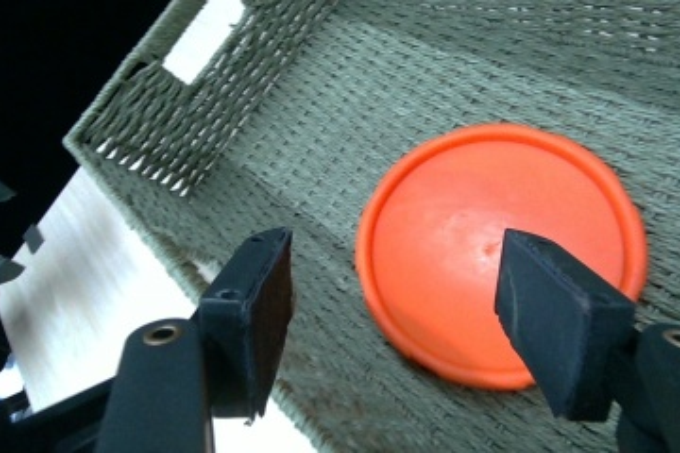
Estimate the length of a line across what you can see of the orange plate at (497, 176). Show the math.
Physical size ~ 14.9 cm
Opposite edges: (387, 337), (599, 161)
Apparent size = sqrt((599 - 387)**2 + (337 - 161)**2) = 276 px
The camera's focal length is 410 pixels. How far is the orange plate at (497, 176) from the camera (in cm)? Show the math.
Distance = focal length * physical size / apparent size = 410 * 14.9 / 276 = 22.1 cm
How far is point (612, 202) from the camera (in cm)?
20.7
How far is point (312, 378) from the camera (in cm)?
18.2
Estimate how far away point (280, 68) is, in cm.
38.5
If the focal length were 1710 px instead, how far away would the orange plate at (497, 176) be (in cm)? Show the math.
Distance = focal length * physical size / apparent size = 1710 * 14.9 / 276 = 92.3 cm
